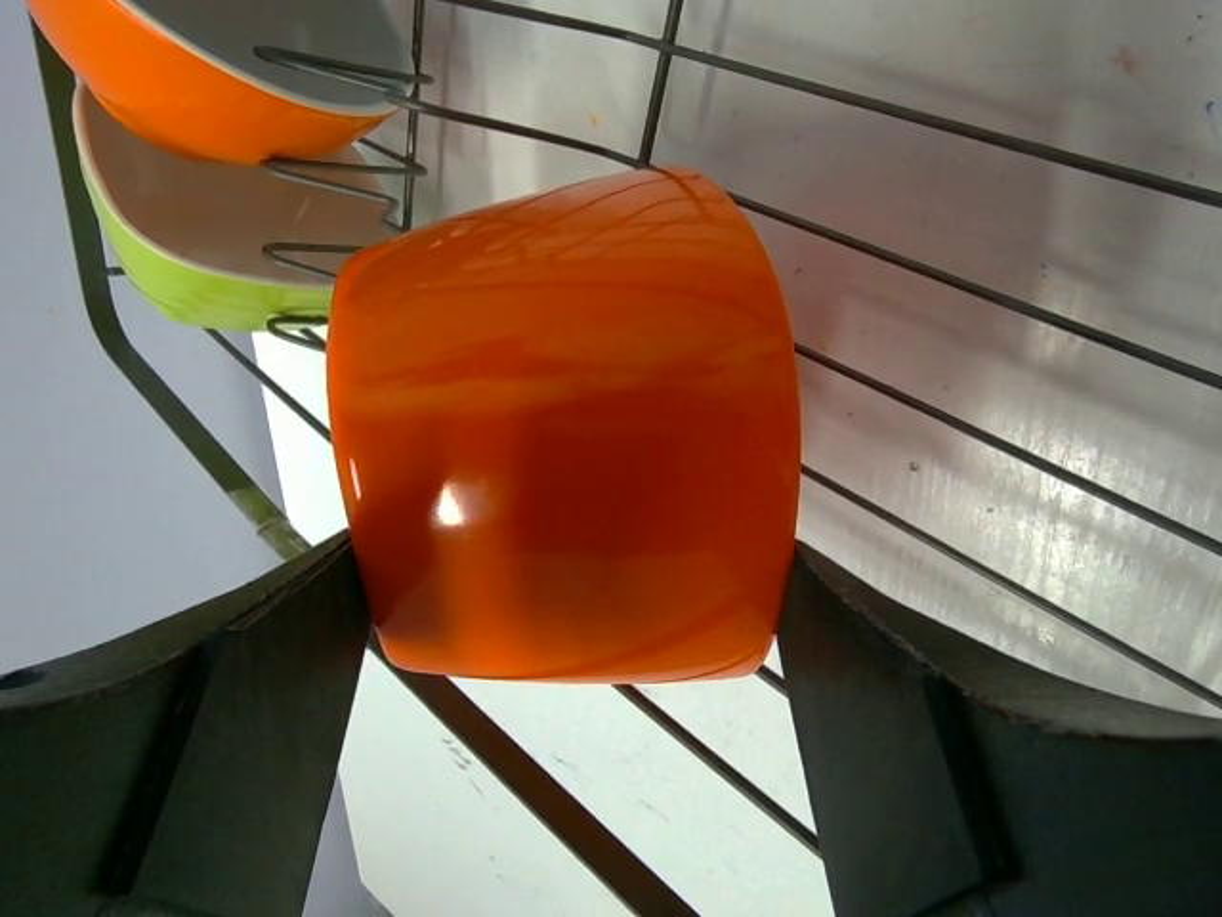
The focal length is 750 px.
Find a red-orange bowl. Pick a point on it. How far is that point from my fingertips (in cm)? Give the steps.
Where the fingertips would meet: pixel (578, 552), depth ≈ 14.9 cm
Red-orange bowl: pixel (564, 421), depth ≈ 11.4 cm
Forward = object depth − fingertip depth = 11.4 − 14.9 = -3.5 cm
Right of the fingertips ≈ -0.1 cm
Down from the fingertips ≈ -2.4 cm
Distance = √(forward² + right² + down²) = √((-3.5)² + (-0.1)² + (-2.4)²) = 4.2 cm
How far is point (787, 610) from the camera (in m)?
0.140
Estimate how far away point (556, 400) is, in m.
0.114
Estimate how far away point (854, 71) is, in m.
0.183
